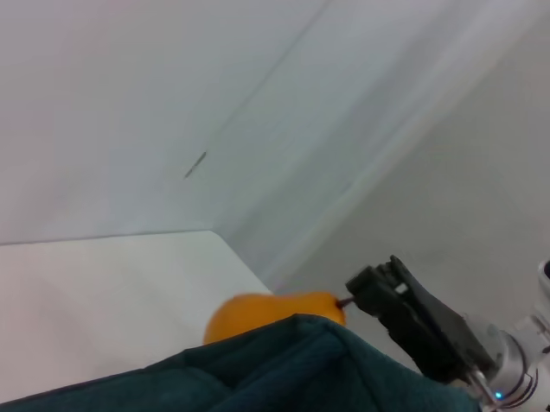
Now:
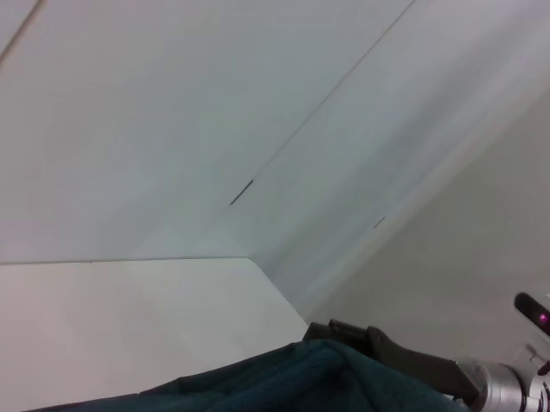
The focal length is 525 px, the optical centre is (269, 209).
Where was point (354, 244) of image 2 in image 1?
[320, 215]
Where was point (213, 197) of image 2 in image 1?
[165, 170]
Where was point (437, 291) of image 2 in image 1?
[403, 259]
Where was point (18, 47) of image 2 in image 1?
out of view
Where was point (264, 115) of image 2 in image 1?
[213, 83]
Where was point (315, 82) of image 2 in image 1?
[266, 48]
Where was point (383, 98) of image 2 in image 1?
[340, 66]
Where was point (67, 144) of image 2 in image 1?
out of view
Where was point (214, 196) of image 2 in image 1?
[167, 169]
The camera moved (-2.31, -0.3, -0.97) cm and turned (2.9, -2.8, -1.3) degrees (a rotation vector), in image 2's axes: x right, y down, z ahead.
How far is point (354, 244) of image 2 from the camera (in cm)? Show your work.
Same point in image 1: (320, 215)
Lens distortion: small
Without the rotation = (320, 215) rotated by (-2.9, 2.8, 1.3) degrees = (346, 243)
Parallax in x = 346 - 354 = -8 px, too small to triangulate
Depth ≈ 140.7 cm
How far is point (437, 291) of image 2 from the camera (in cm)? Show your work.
Same point in image 1: (403, 259)
Lens distortion: small
Without the rotation = (403, 259) rotated by (-2.9, 2.8, 1.3) degrees = (430, 290)
Parallax in x = 430 - 437 = -7 px, too small to triangulate
Depth ≈ 169.0 cm
